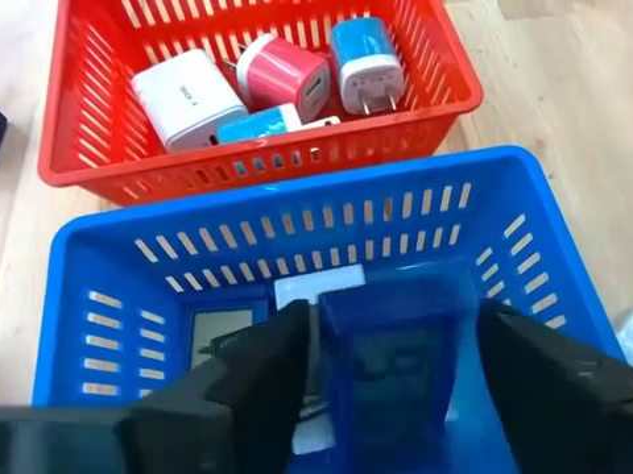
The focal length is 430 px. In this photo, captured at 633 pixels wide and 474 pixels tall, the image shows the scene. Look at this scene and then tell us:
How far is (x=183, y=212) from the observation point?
139 millimetres

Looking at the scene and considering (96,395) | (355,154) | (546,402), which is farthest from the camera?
(355,154)

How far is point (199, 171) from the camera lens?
0.506ft

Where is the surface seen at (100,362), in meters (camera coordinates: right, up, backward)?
(-0.066, -0.039, -0.137)

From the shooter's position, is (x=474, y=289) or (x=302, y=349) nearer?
(x=302, y=349)

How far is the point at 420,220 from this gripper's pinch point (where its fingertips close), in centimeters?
6.1

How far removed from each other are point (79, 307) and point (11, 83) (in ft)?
0.606

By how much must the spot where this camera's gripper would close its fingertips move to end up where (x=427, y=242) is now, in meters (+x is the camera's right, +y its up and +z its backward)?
(0.025, 0.018, -0.065)

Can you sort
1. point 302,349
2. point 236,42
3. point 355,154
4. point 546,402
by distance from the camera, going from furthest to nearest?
point 236,42 → point 355,154 → point 302,349 → point 546,402

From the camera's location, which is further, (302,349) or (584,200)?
(584,200)

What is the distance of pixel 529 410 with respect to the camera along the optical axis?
0.076 metres

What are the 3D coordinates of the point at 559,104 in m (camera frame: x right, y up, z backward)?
(0.128, 0.070, -0.213)

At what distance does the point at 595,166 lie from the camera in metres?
0.194

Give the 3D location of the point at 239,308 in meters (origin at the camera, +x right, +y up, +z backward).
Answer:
(-0.030, -0.029, -0.173)

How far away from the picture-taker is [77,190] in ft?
0.708

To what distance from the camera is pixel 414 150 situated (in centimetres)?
16.7

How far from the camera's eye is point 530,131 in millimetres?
207

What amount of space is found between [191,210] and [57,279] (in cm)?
4.2

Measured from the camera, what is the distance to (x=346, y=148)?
155mm

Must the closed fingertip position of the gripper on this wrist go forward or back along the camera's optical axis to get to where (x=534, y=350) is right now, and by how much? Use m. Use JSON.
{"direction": "back", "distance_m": 0.034}

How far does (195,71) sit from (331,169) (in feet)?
0.284

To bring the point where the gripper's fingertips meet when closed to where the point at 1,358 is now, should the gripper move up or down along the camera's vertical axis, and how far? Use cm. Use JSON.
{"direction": "down", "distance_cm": 2.9}

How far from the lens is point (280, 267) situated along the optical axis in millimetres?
172

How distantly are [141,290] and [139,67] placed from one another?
0.408 feet

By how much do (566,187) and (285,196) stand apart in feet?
0.455

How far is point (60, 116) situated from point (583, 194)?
21.9cm

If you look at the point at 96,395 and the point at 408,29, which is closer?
the point at 96,395
